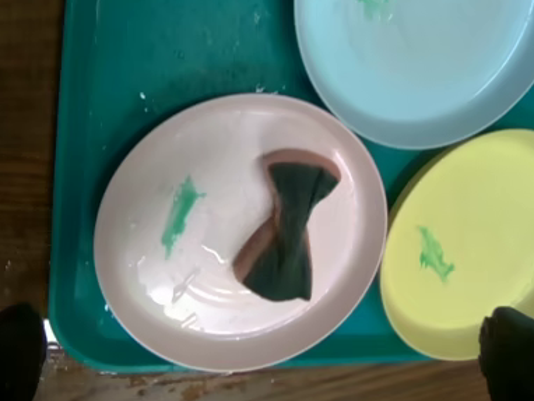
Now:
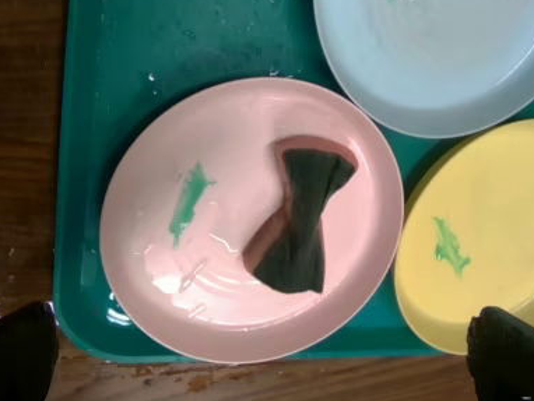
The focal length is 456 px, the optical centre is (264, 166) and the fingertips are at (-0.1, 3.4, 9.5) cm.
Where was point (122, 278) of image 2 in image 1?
[116, 290]
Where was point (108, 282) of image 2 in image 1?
[102, 294]
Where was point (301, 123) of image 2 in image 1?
[286, 137]
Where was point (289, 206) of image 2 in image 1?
[277, 217]
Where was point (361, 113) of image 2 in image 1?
[343, 127]
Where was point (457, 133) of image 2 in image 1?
[436, 144]
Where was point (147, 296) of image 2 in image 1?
[140, 307]
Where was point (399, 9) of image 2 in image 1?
[377, 27]
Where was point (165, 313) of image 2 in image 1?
[158, 323]
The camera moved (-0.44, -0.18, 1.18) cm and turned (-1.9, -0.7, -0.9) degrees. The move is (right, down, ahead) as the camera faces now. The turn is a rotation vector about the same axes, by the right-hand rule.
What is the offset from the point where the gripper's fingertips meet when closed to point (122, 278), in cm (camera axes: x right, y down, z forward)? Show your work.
In image 1: (116, 290)
Lens distortion: small
With the camera's turn undone = (116, 290) rotated by (1.9, 0.7, 0.9) degrees = (122, 271)
Parallax in y = 271 - 278 = -7 px, too small to triangulate
Estimated depth: about 26.8 cm
Right of the camera = (x - centre x) * depth / focal length = (122 - 264) * 26.8 / 456 = -8.3 cm
Down from the camera = (y - centre y) * depth / focal length = (278 - 166) * 26.8 / 456 = 6.6 cm
From the fingertips = (right, down, depth) - fingertips = (-8.3, 6.6, 26.8) - (-0.1, 3.4, 9.5) = (-8.2, 3.2, 17.3) cm
Between the fingers? no
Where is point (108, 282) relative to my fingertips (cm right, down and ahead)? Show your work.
In image 1: (102, 294)
Lens distortion: small
With the camera's turn undone = (102, 294) rotated by (1.9, 0.7, 0.9) degrees = (108, 275)
Parallax in y = 275 - 282 = -7 px, too small to triangulate
Estimated depth: about 25.9 cm
Right of the camera = (x - centre x) * depth / focal length = (108 - 264) * 25.9 / 456 = -8.9 cm
Down from the camera = (y - centre y) * depth / focal length = (282 - 166) * 25.9 / 456 = 6.6 cm
From the fingertips = (right, down, depth) - fingertips = (-8.9, 6.6, 25.9) - (-0.1, 3.4, 9.5) = (-8.8, 3.2, 16.4) cm
Between the fingers? no
